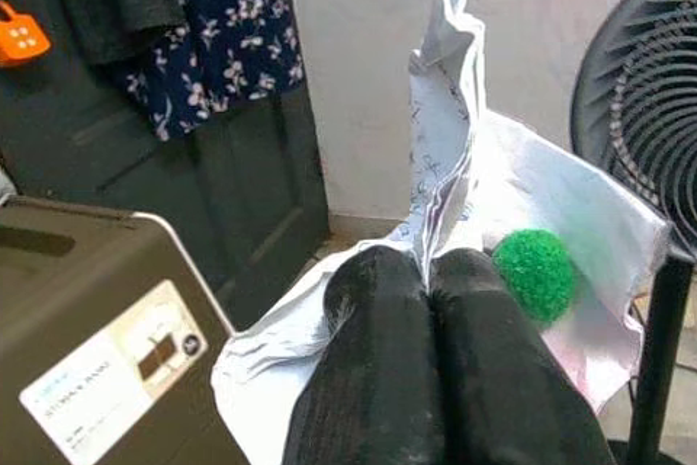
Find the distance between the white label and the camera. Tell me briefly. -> 308 mm, roughly.
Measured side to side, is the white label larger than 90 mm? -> no
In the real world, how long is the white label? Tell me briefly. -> close to 98 mm
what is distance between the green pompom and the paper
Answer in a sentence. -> I'd say 15 mm.
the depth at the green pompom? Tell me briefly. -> Around 114 mm.
